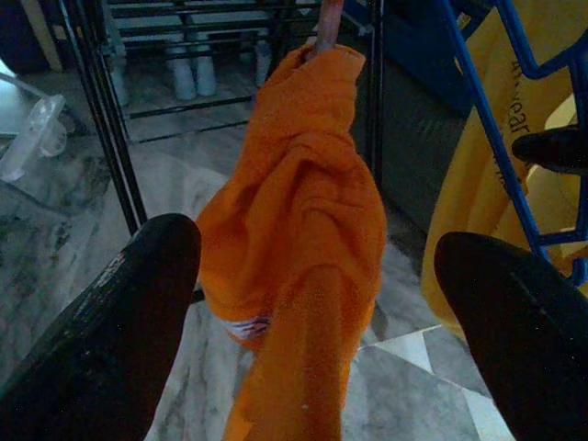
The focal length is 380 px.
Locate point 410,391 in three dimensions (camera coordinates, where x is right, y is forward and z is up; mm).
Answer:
(236, 773, -359)

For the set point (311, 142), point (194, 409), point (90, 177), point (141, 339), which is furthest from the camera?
point (90, 177)

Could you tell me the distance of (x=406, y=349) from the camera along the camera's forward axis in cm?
83.1

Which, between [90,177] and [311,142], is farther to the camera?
[90,177]

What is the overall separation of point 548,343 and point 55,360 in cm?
7.7

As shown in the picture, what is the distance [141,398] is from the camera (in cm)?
6.8

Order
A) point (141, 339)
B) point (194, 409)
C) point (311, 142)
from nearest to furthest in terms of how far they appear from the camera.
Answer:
1. point (141, 339)
2. point (311, 142)
3. point (194, 409)

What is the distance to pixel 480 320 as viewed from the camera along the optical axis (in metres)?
0.08

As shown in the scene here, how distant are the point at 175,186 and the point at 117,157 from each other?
0.38 m

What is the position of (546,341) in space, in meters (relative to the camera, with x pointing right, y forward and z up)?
(0.042, 0.062, -0.020)

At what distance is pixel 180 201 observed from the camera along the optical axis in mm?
988

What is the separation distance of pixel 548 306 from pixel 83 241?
1000mm

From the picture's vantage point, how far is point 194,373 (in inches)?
29.09

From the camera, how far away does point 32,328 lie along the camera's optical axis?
759 mm

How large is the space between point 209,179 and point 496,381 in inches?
40.52

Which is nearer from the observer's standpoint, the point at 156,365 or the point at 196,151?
the point at 156,365

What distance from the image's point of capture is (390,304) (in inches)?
35.02

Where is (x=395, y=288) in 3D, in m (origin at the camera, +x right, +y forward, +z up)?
(0.243, 0.920, -0.169)

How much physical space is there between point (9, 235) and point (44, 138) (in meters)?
0.24

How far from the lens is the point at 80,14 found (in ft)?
1.62

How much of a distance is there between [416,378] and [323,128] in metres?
0.78

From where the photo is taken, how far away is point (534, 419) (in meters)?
0.06
